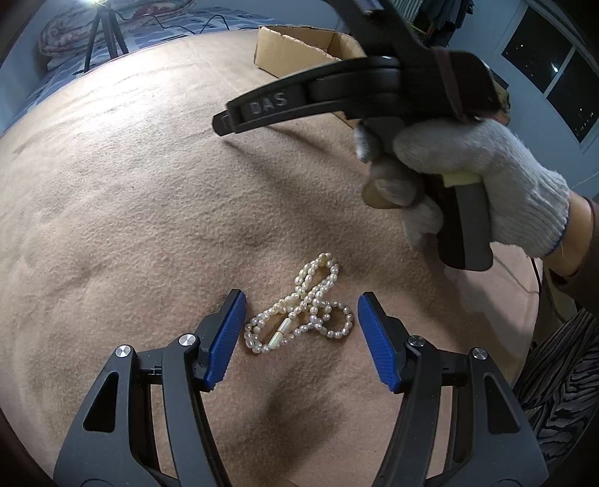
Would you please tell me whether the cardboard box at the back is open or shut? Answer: Open
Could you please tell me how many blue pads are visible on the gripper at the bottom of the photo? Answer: Two
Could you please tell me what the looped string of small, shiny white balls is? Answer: A pearl-like bead necklace
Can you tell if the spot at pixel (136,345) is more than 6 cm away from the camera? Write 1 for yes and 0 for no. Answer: 1
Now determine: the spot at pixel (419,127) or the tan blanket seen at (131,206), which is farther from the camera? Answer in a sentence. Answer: As for the spot at pixel (419,127) and the tan blanket seen at (131,206), the farther away is the tan blanket seen at (131,206).
